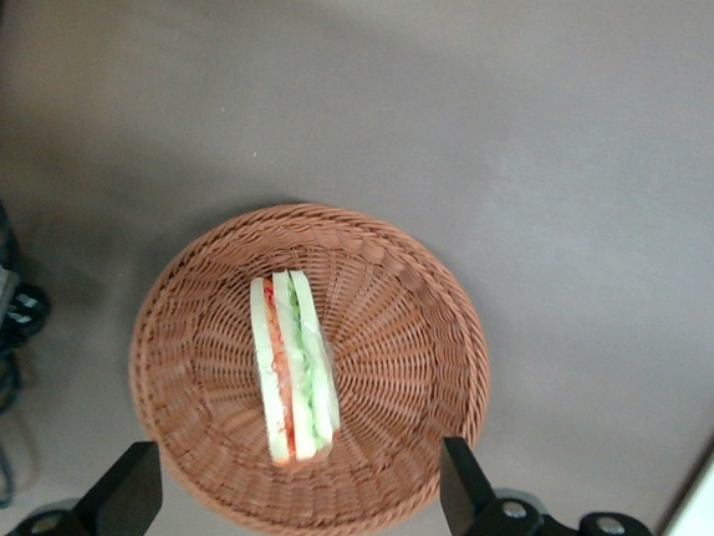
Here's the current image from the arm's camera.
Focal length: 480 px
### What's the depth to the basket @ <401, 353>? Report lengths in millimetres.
I'd estimate 422 mm.

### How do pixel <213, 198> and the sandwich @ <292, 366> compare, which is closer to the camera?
The sandwich @ <292, 366>, by the look of it.

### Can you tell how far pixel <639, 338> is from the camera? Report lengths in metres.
Approximately 0.432 m.

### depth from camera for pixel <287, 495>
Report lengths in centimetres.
43.6 cm or so.

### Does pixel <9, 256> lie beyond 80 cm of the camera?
No

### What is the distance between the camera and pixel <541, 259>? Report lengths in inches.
The depth is 16.6 in.

